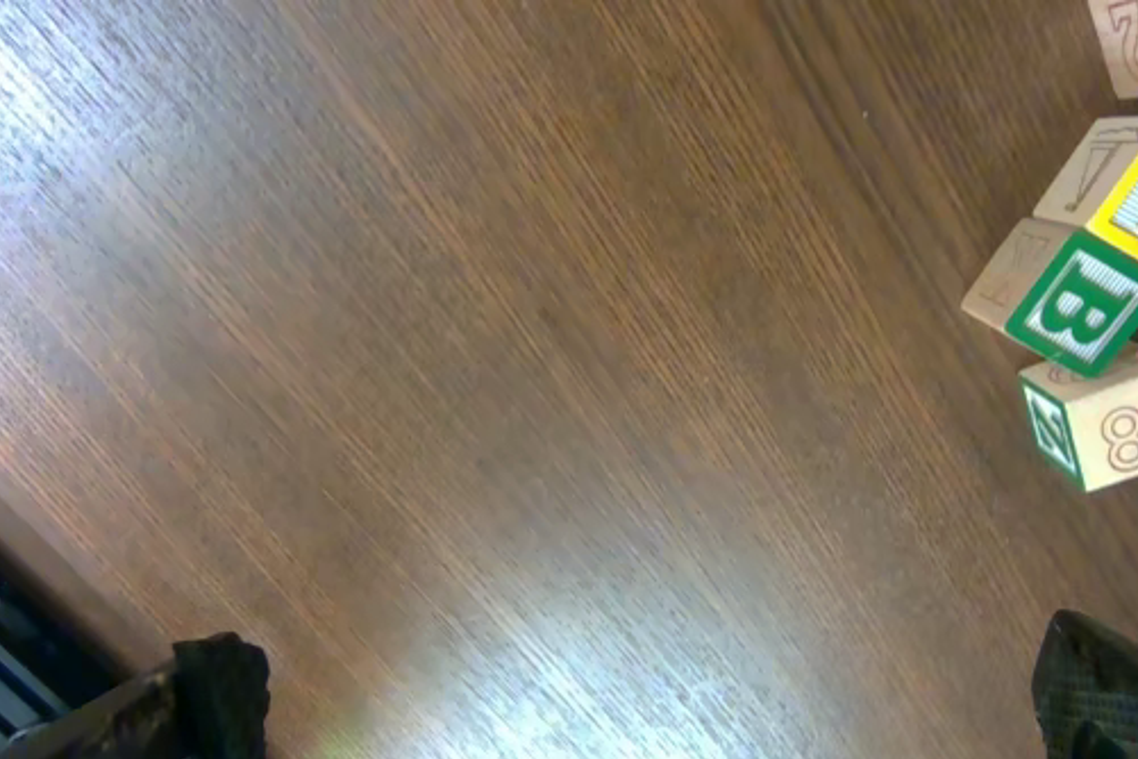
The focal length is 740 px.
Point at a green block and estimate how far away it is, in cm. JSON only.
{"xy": [1093, 296], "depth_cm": 18.7}
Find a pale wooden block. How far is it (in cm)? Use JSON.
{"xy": [1114, 428], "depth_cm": 19.8}
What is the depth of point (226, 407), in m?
0.25
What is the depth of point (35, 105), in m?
0.22
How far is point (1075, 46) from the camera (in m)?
0.20
